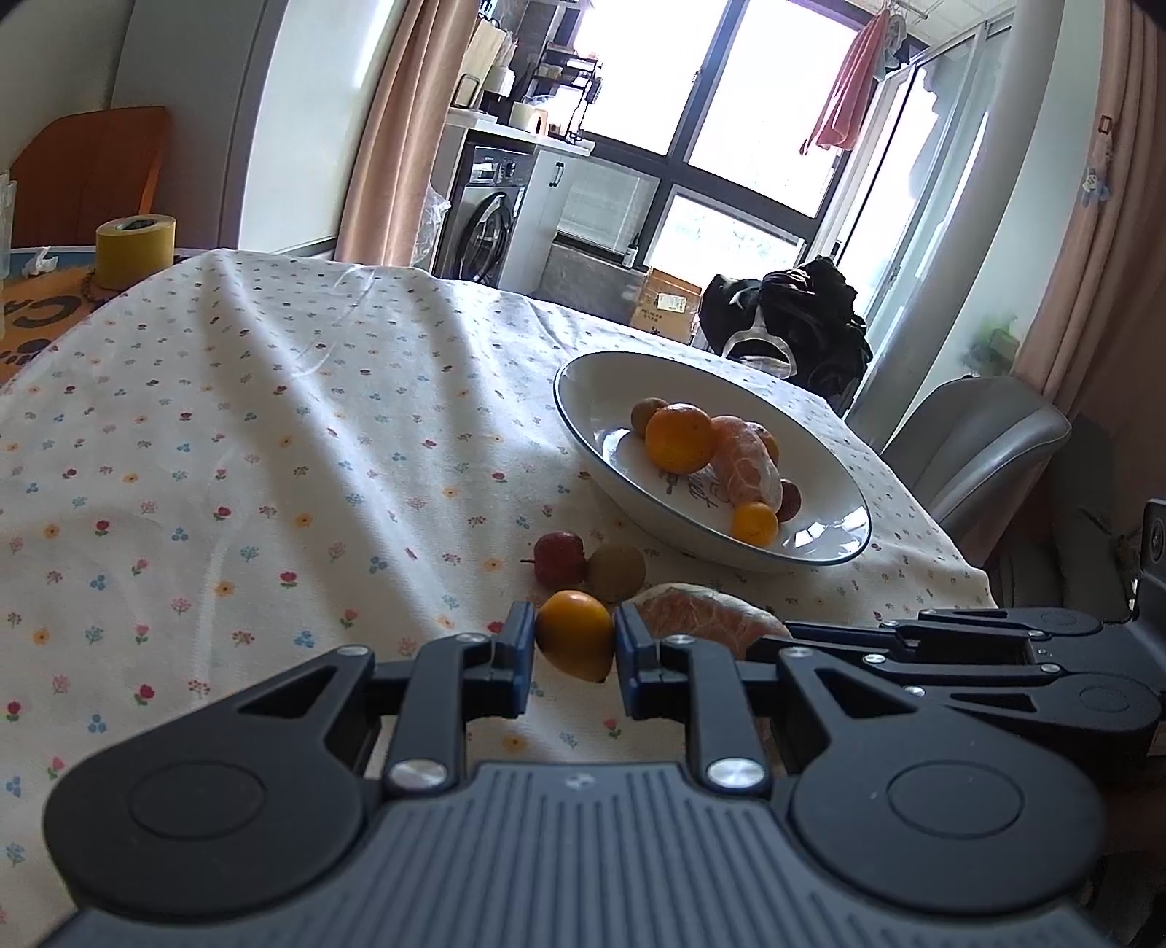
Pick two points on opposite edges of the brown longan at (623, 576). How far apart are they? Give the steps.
Physical size: about 2.6 cm
Edges: (587, 566), (645, 582)
Apparent size = sqrt((645 - 587)^2 + (582 - 566)^2) = 60 px
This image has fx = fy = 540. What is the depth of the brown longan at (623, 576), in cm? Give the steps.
Distance from the camera = focal length * physical size / apparent size = 540 * 2.6 / 60 = 23.4 cm
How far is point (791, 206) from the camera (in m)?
2.382
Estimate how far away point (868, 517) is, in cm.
29.8
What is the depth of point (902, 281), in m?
1.332
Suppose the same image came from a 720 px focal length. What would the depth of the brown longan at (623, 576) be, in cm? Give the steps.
Distance from the camera = focal length * physical size / apparent size = 720 * 2.6 / 60 = 31.2 cm
